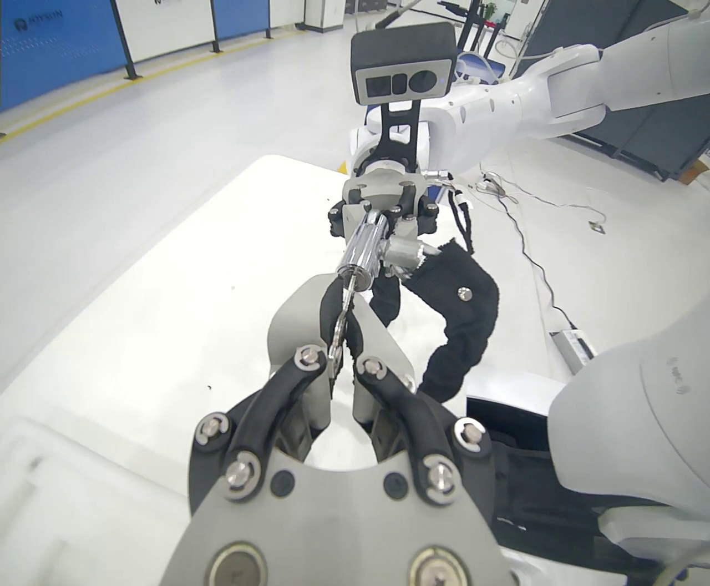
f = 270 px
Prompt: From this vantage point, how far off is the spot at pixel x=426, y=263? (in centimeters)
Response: 14.1

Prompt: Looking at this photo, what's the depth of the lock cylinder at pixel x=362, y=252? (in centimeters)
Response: 13.5

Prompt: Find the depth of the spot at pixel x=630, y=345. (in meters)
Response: 0.306

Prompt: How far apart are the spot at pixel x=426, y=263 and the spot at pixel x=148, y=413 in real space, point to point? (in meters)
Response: 0.373

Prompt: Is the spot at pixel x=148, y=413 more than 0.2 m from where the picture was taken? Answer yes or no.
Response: yes

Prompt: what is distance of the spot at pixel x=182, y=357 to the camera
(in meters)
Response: 0.370

